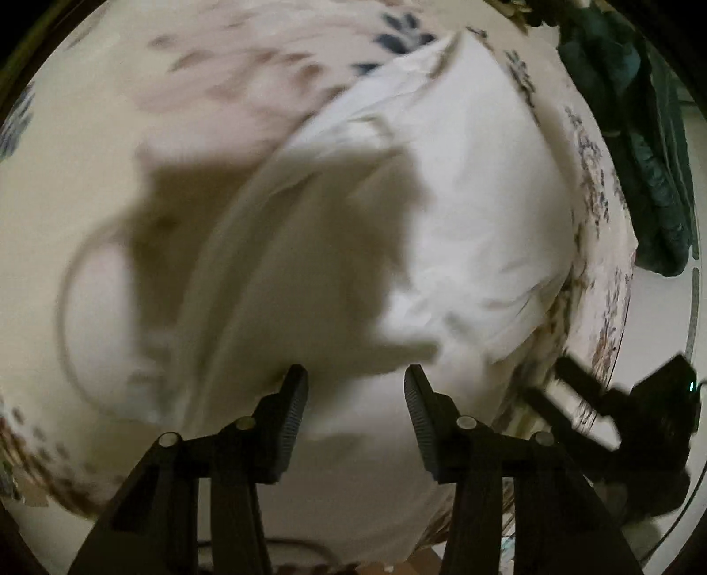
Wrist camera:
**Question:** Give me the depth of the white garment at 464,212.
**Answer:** Roughly 0.128 metres

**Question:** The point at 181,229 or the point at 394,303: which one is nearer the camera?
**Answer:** The point at 181,229

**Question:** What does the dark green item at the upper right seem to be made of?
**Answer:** It seems to be made of soft fabric.

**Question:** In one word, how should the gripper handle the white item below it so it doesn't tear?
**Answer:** Gently

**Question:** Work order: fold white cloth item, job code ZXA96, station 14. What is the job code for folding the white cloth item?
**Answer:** ZXA96

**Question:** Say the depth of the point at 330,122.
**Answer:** Roughly 0.102 metres

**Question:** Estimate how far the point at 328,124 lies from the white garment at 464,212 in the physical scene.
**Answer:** Roughly 0.080 metres

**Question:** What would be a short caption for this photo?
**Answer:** Robot gripper above crumpled white cloth

